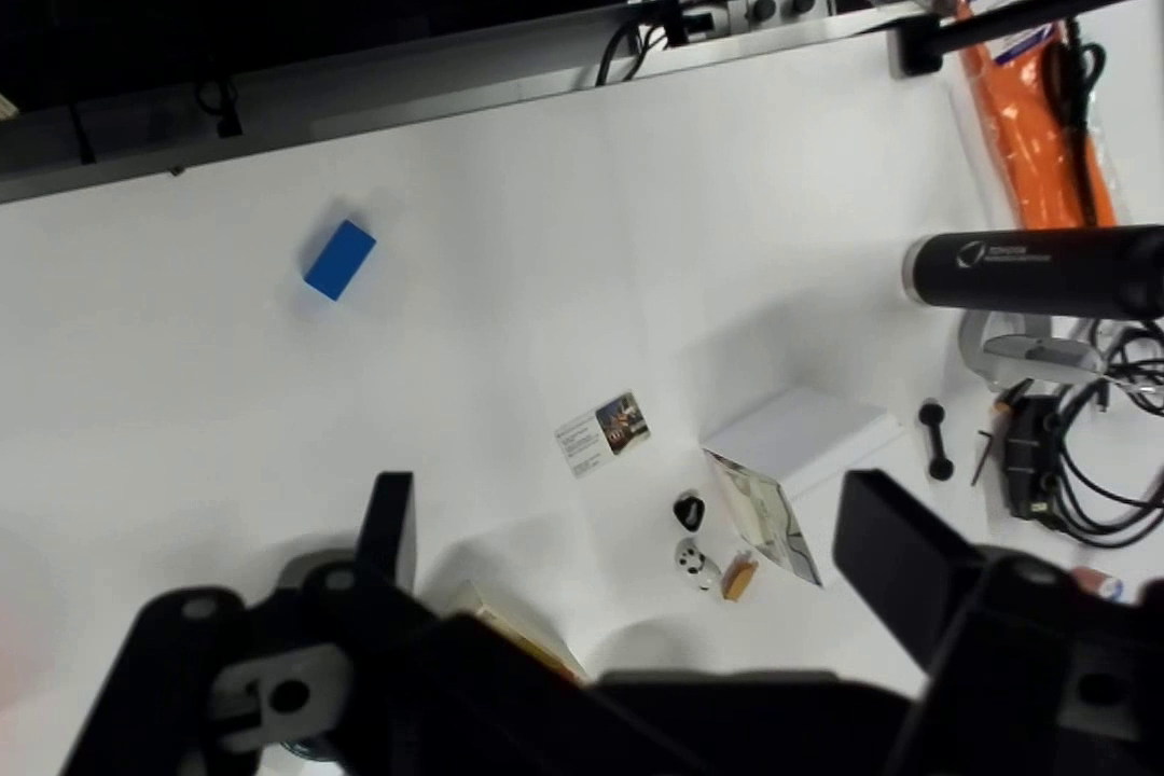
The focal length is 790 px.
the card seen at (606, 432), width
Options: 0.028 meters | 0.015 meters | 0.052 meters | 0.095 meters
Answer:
0.052 meters
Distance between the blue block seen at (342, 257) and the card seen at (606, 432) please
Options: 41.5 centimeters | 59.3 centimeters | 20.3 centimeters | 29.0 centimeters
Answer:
29.0 centimeters
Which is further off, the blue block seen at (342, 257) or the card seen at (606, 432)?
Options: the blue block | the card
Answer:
the card
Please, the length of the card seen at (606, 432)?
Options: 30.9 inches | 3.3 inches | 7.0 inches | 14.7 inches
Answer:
3.3 inches
